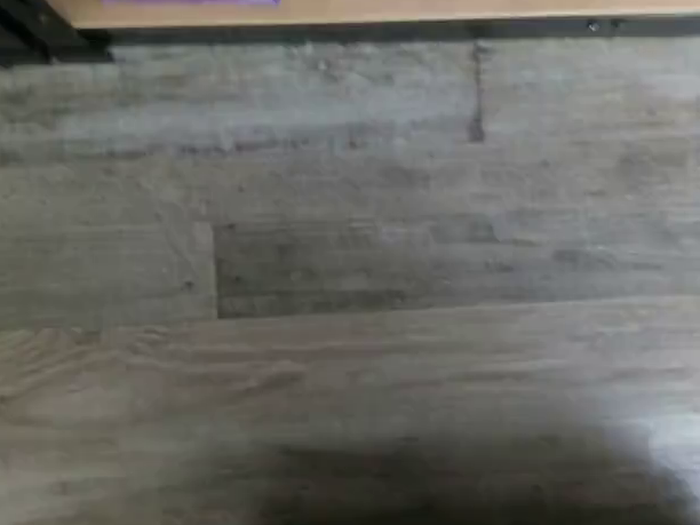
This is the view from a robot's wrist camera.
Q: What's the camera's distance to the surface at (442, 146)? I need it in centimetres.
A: About 61 centimetres
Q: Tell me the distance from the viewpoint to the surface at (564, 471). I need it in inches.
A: About 23 inches
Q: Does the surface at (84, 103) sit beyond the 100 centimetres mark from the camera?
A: No
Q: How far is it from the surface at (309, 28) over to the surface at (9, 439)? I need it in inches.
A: About 17 inches
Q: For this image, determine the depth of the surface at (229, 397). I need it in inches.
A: About 24 inches
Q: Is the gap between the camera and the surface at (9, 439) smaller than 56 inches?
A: Yes
